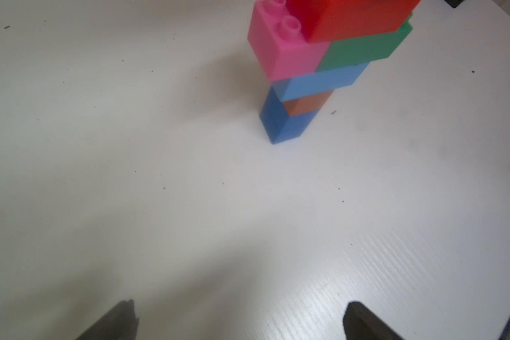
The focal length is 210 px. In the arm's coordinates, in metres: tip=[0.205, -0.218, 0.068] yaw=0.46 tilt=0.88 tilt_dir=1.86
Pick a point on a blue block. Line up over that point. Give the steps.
Blue block: pixel (297, 87)
Where the gripper would land: (224, 303)
Offset right in the picture ≈ 0.033 m
Offset up in the picture ≈ 0.114 m
Picture right, in the arm's axes = (cos(yaw), sin(yaw)) = (cos(0.46), sin(0.46)) = (0.896, 0.444)
Picture up, in the arm's axes = (-sin(yaw), cos(yaw)) = (-0.444, 0.896)
Move = offset right × picture right + offset up × picture up = 0.033 × (0.896, 0.444) + 0.114 × (-0.444, 0.896) = (-0.021, 0.117) m
Goal = tip + move = (0.205, -0.218) + (-0.021, 0.117) = (0.184, -0.101) m
Distance to move = √((-0.021)² + 0.117²) = 0.119 m
Already lined up (within 0.02 m)? 0.119 ≥ 0.02, so no
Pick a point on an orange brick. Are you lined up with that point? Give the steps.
Orange brick: pixel (310, 103)
Where the gripper would land: (224, 303)
Offset right in the picture ≈ 0.055 m
Offset up in the picture ≈ 0.126 m
Picture right, in the arm's axes = (cos(yaw), sin(yaw)) = (cos(0.46), sin(0.46)) = (0.896, 0.444)
Picture up, in the arm's axes = (-sin(yaw), cos(yaw)) = (-0.444, 0.896)
Move = offset right × picture right + offset up × picture up = 0.055 × (0.896, 0.444) + 0.126 × (-0.444, 0.896) = (-0.007, 0.137) m
Goal = tip + move = (0.205, -0.218) + (-0.007, 0.137) = (0.198, -0.081) m
Distance to move = √((-0.007)² + 0.137²) = 0.137 m
Lined up (within 0.02 m)? 0.137 ≥ 0.02, so no
